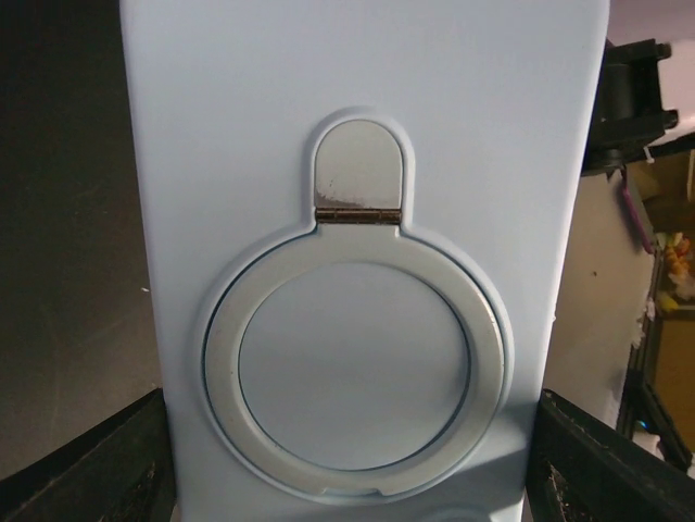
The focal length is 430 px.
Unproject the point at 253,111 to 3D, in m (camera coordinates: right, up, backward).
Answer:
(-0.016, 0.025, -0.070)

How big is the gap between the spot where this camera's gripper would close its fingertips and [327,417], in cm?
1.5

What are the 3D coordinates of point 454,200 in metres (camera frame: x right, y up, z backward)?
(0.018, 0.011, -0.073)

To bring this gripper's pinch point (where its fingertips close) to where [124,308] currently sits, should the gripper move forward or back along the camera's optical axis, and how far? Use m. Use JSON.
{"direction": "forward", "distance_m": 0.116}

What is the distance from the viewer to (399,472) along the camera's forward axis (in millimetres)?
84

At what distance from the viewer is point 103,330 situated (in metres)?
0.20

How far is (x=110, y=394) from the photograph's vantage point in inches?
8.08

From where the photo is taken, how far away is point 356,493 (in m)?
0.09

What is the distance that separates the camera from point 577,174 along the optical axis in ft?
0.24

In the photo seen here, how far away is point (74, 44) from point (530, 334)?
24.0cm

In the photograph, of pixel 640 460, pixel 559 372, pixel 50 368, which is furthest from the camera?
pixel 559 372

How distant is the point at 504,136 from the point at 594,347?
60.7 centimetres

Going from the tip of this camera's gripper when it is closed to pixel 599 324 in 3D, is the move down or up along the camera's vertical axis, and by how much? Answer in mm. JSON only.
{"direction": "down", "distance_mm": 51}

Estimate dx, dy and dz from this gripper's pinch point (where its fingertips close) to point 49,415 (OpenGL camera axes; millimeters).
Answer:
(-135, -35, -93)

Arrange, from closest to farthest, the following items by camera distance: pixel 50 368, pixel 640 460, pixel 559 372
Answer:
pixel 640 460, pixel 50 368, pixel 559 372

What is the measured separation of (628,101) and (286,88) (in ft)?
1.01

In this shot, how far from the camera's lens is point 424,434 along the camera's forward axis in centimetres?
8.3

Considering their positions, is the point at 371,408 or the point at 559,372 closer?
the point at 371,408

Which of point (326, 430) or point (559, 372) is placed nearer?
point (326, 430)

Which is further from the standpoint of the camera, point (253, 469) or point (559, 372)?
point (559, 372)

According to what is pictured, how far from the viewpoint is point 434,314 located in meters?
0.08

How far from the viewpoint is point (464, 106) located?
0.229ft

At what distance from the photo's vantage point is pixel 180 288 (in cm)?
7.7

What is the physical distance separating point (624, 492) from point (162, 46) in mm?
100

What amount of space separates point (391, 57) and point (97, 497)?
0.09m

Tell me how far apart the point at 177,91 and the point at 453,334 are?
0.06 metres

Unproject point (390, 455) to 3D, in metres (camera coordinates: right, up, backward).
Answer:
(0.008, -0.038, -0.084)
